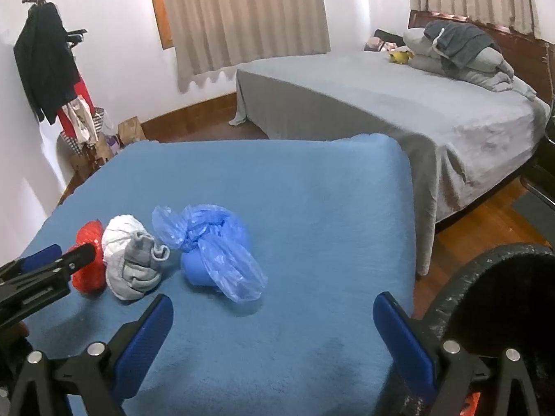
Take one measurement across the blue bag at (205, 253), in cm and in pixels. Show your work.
Actual size: about 6.3 cm
Edge pixels: (183, 270), (244, 226)
Size in the image = sqrt((244 - 183)^2 + (270 - 226)^2) = 75 px
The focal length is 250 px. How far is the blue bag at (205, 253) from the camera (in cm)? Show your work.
Distance = focal length * actual size / size in the image = 250 * 6.3 / 75 = 21.0 cm
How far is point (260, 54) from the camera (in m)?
2.05
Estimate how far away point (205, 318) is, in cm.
18.5
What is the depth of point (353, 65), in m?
1.22
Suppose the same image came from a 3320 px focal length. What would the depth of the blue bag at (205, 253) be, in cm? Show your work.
Distance = focal length * actual size / size in the image = 3320 * 6.3 / 75 = 278.9 cm
